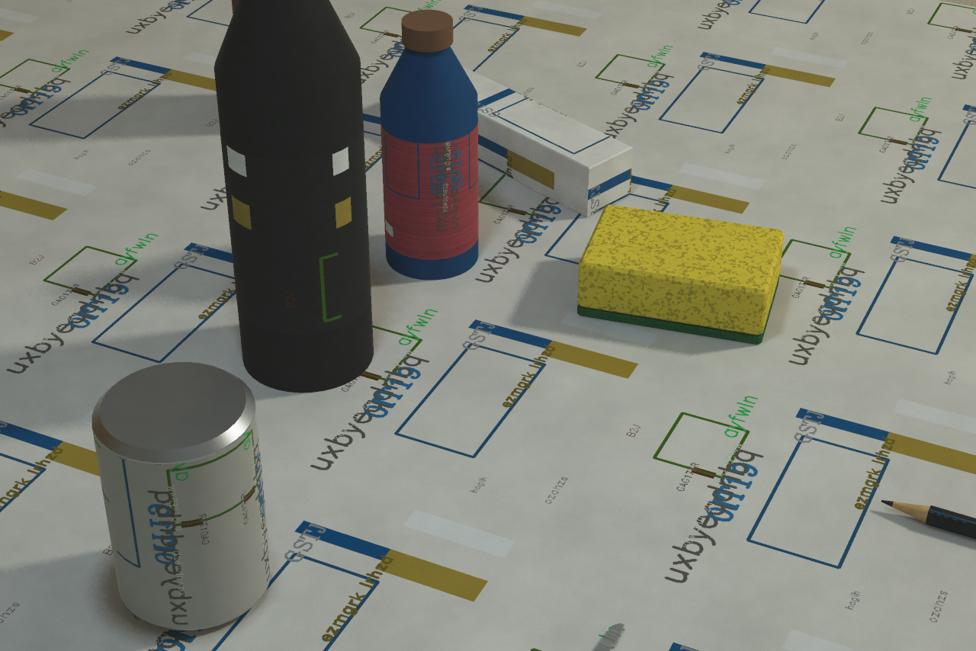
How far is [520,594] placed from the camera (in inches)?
33.42

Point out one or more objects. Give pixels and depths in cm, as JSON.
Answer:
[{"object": "can", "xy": [184, 494], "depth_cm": 77.6}, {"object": "box", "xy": [550, 149], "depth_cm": 114.0}]

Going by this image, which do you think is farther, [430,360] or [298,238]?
[430,360]

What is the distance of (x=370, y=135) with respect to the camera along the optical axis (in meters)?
1.232

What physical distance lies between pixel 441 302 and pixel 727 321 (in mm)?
174

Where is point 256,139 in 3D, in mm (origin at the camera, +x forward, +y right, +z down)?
(894, -119, -95)

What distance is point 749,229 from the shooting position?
3.464 ft

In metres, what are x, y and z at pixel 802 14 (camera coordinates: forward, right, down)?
(1.398, 0.252, -0.249)

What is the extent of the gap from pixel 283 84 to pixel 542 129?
1.042 ft

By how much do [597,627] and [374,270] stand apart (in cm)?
33.6

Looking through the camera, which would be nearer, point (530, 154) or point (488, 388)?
point (488, 388)

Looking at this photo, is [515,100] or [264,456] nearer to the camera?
[264,456]

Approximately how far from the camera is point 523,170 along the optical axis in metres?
1.168

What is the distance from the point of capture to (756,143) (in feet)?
4.010

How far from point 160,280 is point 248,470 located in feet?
1.025

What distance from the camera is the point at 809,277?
1.081 metres

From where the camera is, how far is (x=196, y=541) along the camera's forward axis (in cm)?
79.3

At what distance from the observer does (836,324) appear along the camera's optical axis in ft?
3.410
